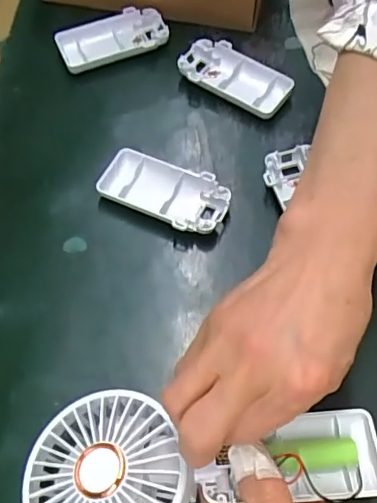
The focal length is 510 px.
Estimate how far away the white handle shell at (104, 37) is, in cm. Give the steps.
Edge pixels: (61, 57), (164, 21)
True size ~ 9.7 cm
Size in the image = sqrt((164 - 61)**2 + (57 - 21)**2) = 109 px
Distance from the camera = focal length * true size / size in the image = 510 * 9.7 / 109 = 45.4 cm
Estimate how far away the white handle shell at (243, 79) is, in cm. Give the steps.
Edge pixels: (187, 49), (283, 105)
True size ~ 9.4 cm
Size in the image = sqrt((283 - 187)**2 + (105 - 49)**2) = 111 px
Distance from the camera = focal length * true size / size in the image = 510 * 9.4 / 111 = 43.2 cm
